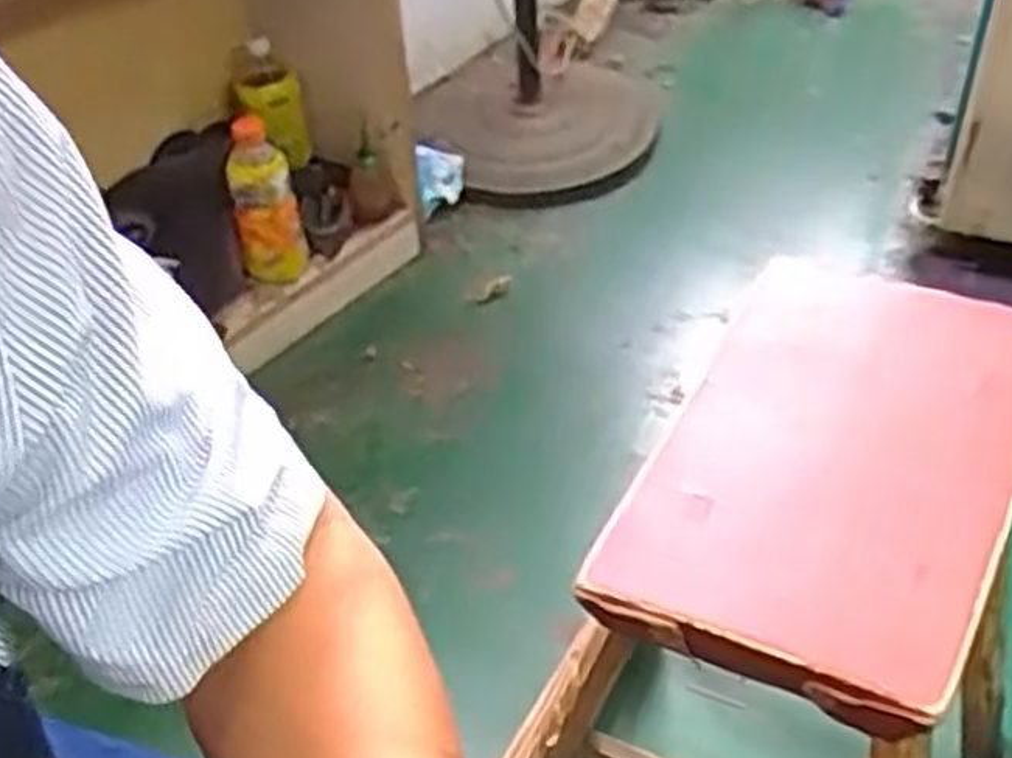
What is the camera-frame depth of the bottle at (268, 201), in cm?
159.9
